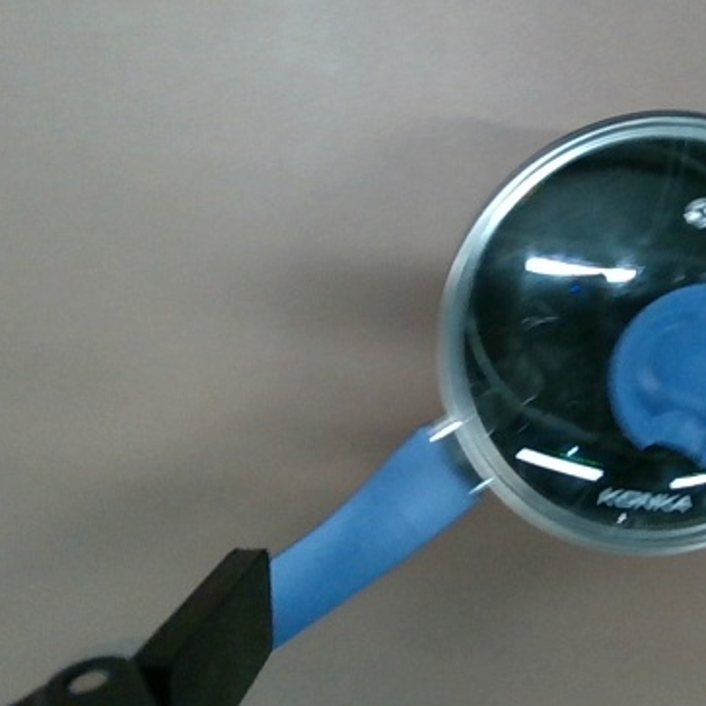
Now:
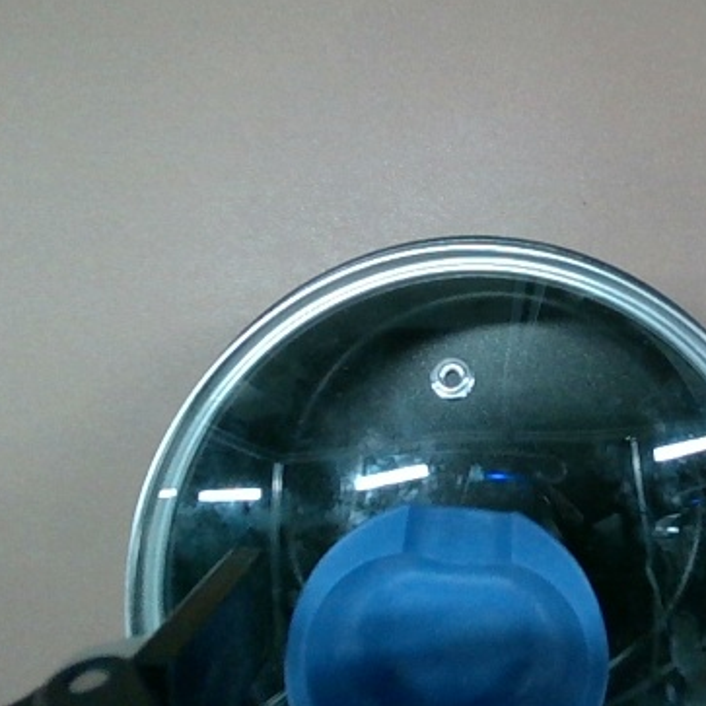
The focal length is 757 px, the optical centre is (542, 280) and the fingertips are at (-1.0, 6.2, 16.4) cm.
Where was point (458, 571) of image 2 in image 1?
out of view
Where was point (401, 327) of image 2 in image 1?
[665, 166]
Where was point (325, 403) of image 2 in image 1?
[611, 205]
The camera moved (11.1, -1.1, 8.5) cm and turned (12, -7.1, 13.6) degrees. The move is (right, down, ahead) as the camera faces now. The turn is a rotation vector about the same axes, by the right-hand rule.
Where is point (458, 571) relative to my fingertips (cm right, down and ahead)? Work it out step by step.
Same point in image 1: out of view, so can't triangulate
Estimated depth: about 13.9 cm
Right of the camera = (x - centre x) * depth / focal length = (458 - 542) * 13.9 / 757 = -1.5 cm
Down from the camera = (y - centre y) * depth / focal length = (571 - 280) * 13.9 / 757 = 5.3 cm
Offset = (right, down, depth) - fingertips = (-1.5, 5.3, 13.9) - (-1.0, 6.2, 16.4) = (-0.5, -0.9, -2.5) cm
Between the fingers? maybe
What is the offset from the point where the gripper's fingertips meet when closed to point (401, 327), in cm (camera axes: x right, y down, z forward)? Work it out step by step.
Same point in image 1: (665, 166)
Lens distortion: small
With the camera's turn undone = (665, 166) rotated by (-12, 7.1, -13.6) degrees = (749, 286)
Parallax in x = 749 - 401 = 348 px
Pixels from centre = 749 - 542 = 207 px
Depth = (focal length * move right - pixels from centre * move ahead) / parallax = (757 * 11.1 - 207 * 8.5) / 348 = (8402.7 - 1759.5) / 348 = 6643.2 / 348 = 19.1 cm
Right of the camera = (x - centre x) * depth / focal length = (401 - 542) * 19.1 / 757 = -3.6 cm
Down from the camera = (y - centre y) * depth / focal length = (327 - 280) * 19.1 / 757 = 1.2 cm
Offset = (right, down, depth) - fingertips = (-3.6, 1.2, 19.1) - (-1.0, 6.2, 16.4) = (-2.6, -5.0, 2.7) cm
Between the fingers? no
